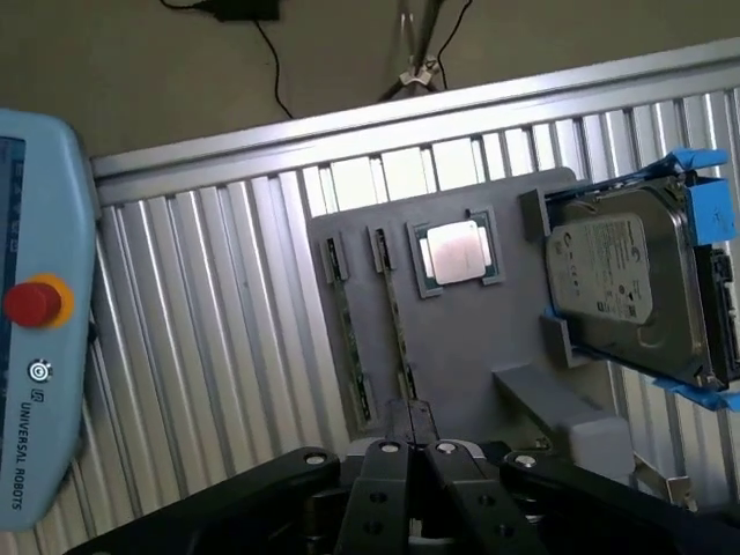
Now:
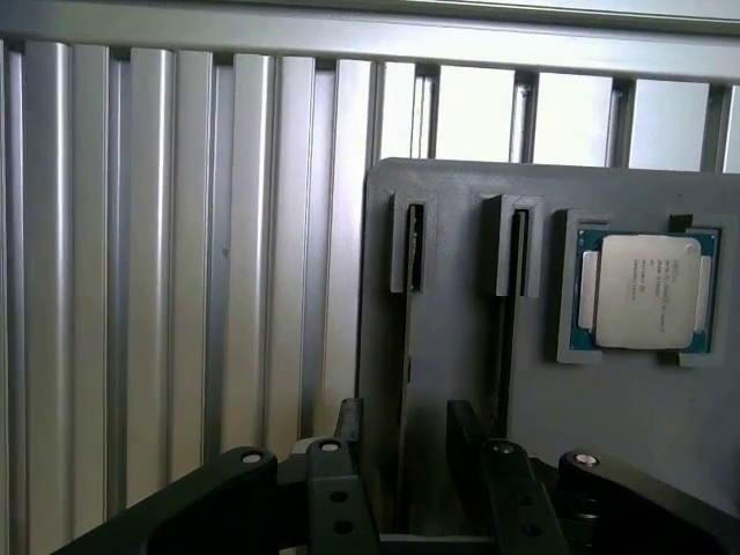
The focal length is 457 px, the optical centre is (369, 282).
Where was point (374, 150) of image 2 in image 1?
[308, 216]
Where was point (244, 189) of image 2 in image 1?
[247, 250]
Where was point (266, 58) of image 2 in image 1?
[242, 182]
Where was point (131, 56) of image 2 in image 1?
[176, 198]
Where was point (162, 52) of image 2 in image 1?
[190, 192]
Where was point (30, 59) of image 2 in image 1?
[127, 212]
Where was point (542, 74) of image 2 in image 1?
[383, 154]
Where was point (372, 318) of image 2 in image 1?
[328, 299]
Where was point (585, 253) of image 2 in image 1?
[421, 241]
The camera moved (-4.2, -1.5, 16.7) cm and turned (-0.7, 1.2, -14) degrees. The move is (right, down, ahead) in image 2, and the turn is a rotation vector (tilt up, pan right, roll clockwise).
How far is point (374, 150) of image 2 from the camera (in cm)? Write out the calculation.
Same point in image 1: (308, 216)
Lens distortion: small
Without the rotation = (308, 216) rotated by (0.7, -1.2, 14) degrees = (317, 196)
Parallax in x = 317 - 374 = -57 px
Pixels from centre = 317 - 369 = -52 px
Depth = (focal length * move right - pixels from centre * move ahead) / parallax = (457 * (-4.2) - (-52) * 16.7) / (-57) = (-1919.4 - (-868.4)) / (-57) = -1051 / (-57) = 18.4 cm
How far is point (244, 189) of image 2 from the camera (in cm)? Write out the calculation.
Same point in image 1: (247, 250)
Lens distortion: small
Without the rotation = (247, 250) rotated by (0.7, -1.2, 14) degrees = (249, 214)
Parallax in y = 214 - 189 = 25 px
Pixels from centre = 214 - 282 = -68 px
Depth = (focal length * move down - pixels from centre * move ahead) / parallax = (457 * (-1.5) - (-68) * 16.7) / 25 = (-685.5 - (-1135.6)) / 25 = 450.1 / 25 = 18.0 cm
